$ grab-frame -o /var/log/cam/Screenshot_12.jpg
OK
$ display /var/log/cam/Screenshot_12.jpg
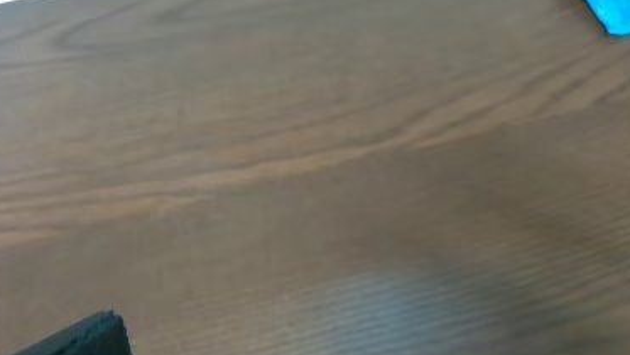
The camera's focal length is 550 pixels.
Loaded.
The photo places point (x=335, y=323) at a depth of 31.7 cm.
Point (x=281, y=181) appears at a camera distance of 39.4 cm.
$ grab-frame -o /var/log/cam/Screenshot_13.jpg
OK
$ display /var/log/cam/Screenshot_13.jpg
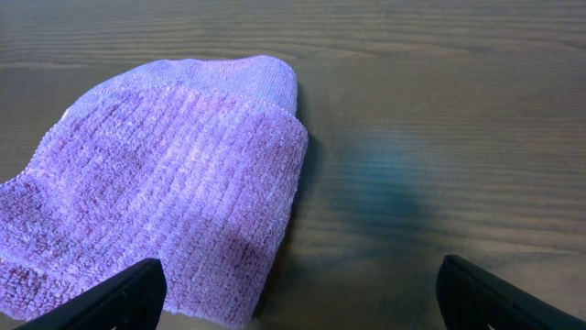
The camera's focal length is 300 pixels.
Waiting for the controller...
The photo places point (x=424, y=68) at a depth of 26.2 cm.
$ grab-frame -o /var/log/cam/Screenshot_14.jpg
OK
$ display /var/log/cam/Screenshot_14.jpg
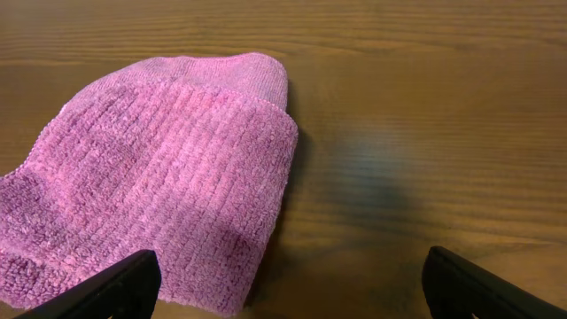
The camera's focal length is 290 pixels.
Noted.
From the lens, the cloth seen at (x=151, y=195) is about 15.6 cm away.
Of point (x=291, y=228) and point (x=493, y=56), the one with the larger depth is point (x=493, y=56).
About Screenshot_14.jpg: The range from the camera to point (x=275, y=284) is 17.4 cm.
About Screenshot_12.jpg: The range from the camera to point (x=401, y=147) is 39.0 cm.
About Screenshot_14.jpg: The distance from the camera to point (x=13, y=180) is 15.6 cm.
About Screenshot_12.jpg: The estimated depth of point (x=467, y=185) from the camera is 35.7 cm.
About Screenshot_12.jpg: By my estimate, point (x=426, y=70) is 43.7 cm from the camera.
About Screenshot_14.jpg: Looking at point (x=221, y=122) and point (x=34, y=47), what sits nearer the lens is point (x=221, y=122).
